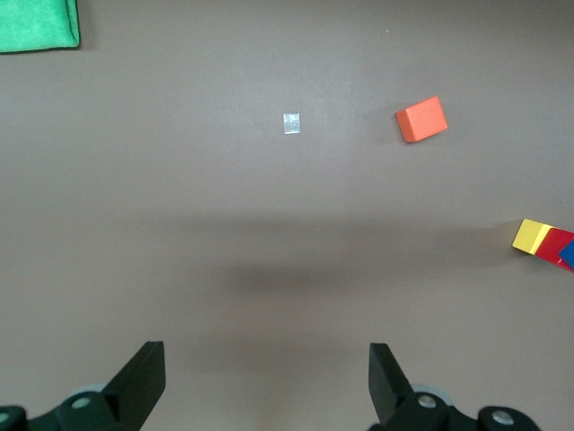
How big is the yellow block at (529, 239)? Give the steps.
True span ≈ 5.1 cm
Opposite edges: (524, 252), (538, 222)
Apparent span = √((538 − 524)² + (252 − 222)²) = 33 px
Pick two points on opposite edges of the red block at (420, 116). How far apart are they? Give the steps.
True span ≈ 4.8 cm
Opposite edges: (415, 104), (428, 136)
Apparent span = √((428 − 415)² + (136 − 104)²) = 35 px
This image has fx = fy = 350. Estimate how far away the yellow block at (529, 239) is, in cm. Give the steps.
Distance from the camera = focal length × true span / apparent span = 350 × 5.1 / 33 = 54.1 cm
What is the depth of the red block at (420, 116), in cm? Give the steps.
Distance from the camera = focal length × true span / apparent span = 350 × 4.8 / 35 = 48.0 cm
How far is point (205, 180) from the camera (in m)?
0.554
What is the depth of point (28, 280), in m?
0.583
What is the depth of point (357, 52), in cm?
52.0
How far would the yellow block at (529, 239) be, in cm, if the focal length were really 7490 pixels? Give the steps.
Distance from the camera = focal length × true span / apparent span = 7490 × 5.1 / 33 = 1157.5 cm
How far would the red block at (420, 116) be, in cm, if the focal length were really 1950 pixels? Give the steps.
Distance from the camera = focal length × true span / apparent span = 1950 × 4.8 / 35 = 267.4 cm
